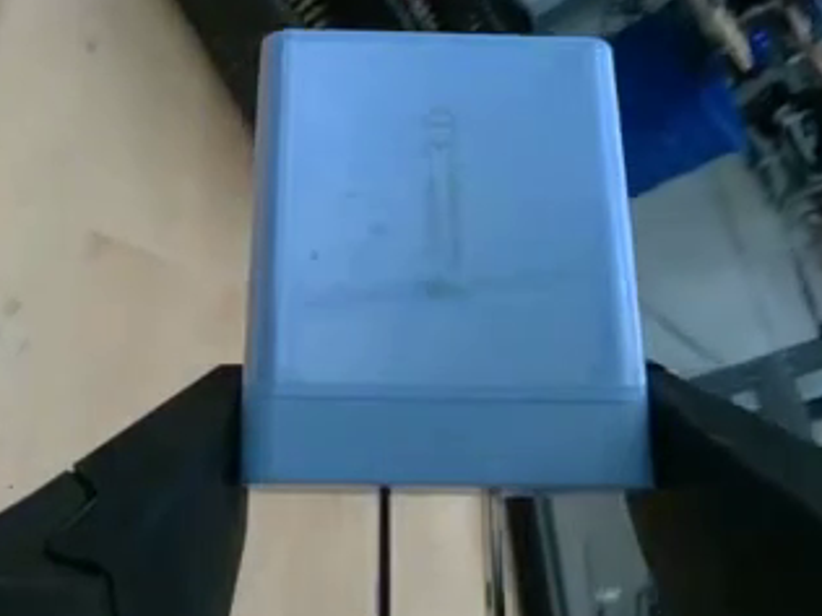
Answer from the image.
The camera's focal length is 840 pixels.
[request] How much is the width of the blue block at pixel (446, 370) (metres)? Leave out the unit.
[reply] 0.043
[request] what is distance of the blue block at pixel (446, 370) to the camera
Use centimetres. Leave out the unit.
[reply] 9.1
